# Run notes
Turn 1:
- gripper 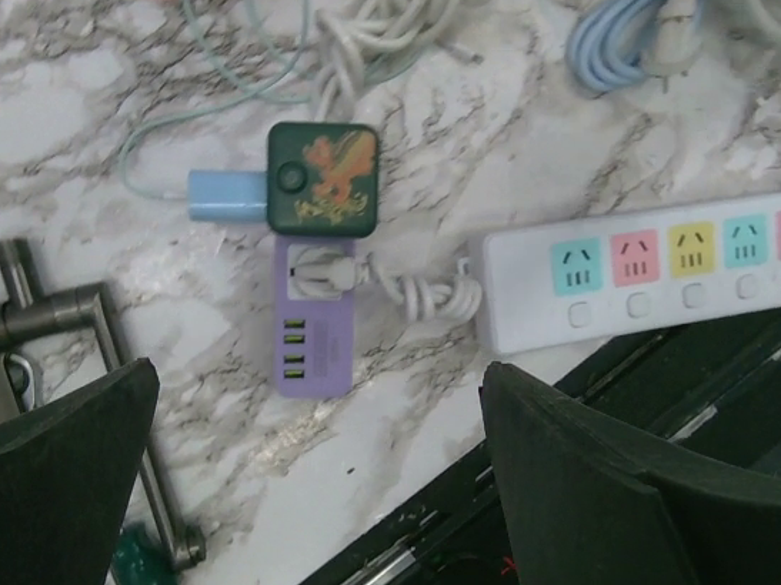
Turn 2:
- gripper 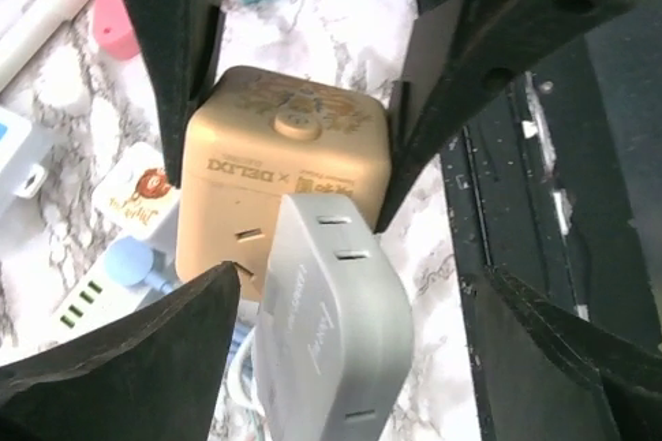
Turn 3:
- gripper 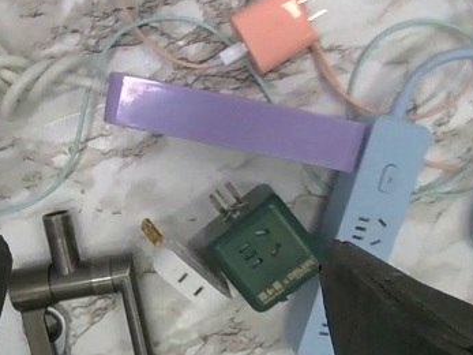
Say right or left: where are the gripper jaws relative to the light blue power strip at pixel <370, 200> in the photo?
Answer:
left
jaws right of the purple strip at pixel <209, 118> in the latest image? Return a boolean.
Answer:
false
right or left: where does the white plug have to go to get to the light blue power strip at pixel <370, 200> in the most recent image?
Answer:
right
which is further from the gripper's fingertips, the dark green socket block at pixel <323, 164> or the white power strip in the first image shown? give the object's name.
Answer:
the white power strip
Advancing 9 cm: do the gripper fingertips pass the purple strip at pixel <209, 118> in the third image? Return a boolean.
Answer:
false
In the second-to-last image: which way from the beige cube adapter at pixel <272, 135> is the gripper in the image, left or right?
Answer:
right
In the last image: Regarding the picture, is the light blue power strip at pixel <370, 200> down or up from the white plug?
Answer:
up
